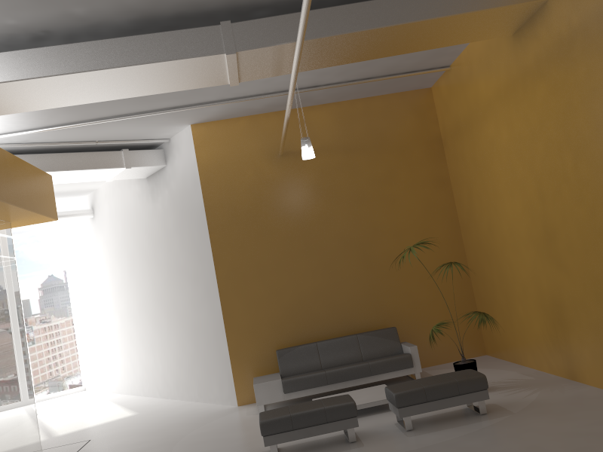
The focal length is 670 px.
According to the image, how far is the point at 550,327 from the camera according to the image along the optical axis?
813 centimetres

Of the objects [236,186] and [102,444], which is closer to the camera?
[102,444]

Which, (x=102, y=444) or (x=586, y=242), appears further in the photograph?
(x=102, y=444)

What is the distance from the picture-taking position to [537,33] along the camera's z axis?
710cm

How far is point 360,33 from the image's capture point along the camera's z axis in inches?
261

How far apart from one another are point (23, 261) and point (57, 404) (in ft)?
12.2

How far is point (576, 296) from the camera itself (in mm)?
7296

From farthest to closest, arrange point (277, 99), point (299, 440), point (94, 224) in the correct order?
point (94, 224), point (277, 99), point (299, 440)

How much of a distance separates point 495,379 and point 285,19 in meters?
5.32

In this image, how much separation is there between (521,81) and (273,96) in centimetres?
365

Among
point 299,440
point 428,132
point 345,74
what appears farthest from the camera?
point 428,132

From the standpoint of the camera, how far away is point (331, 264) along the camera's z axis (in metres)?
10.7

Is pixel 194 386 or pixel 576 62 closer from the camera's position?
pixel 576 62

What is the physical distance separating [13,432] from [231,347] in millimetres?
3250

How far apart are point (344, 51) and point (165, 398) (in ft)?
27.0

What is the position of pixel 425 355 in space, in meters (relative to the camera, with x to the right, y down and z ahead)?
(1.98, 2.06, 10.69)

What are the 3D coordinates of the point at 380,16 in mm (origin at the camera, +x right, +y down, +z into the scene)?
(784, -2084, 6578)

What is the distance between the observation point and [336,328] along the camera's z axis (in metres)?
10.6

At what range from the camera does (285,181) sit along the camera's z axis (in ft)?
35.4

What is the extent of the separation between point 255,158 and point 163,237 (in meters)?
2.55

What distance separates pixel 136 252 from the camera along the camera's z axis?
13.3 m

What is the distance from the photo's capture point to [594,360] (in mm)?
7170

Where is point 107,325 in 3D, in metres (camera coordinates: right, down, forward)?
(-4.33, 2.21, 15.16)
